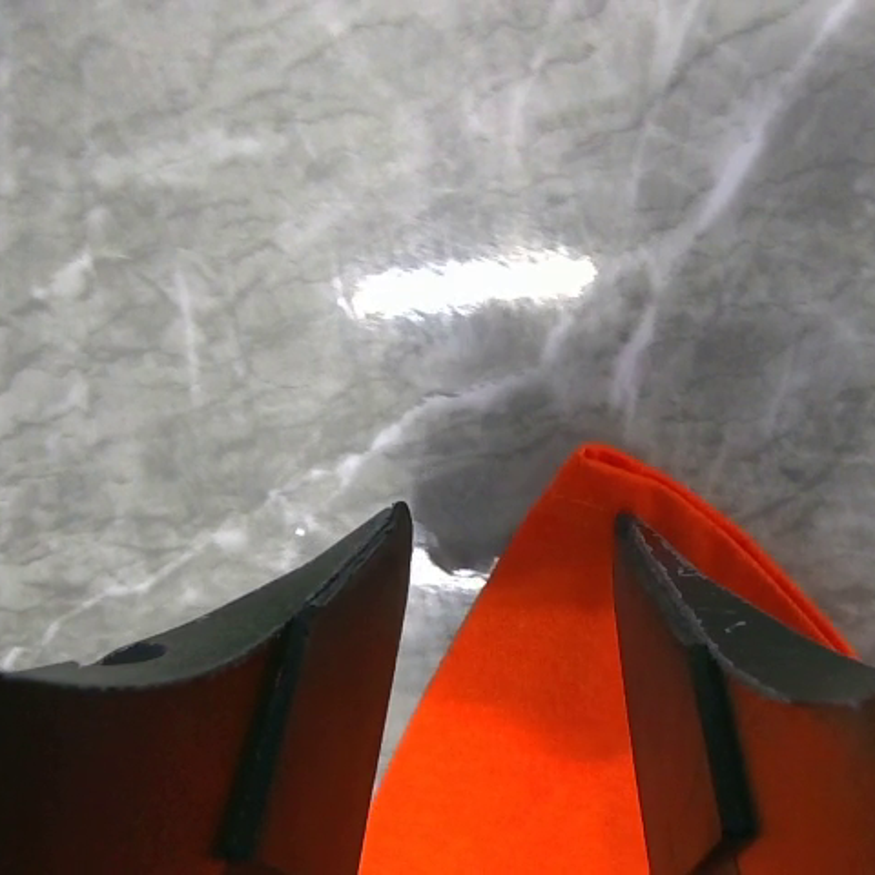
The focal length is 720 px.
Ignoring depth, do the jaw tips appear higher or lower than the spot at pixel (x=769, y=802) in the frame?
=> Higher.
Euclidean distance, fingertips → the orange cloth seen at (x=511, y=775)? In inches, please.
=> 2.6 inches.
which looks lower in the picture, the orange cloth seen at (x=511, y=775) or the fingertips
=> The orange cloth seen at (x=511, y=775).
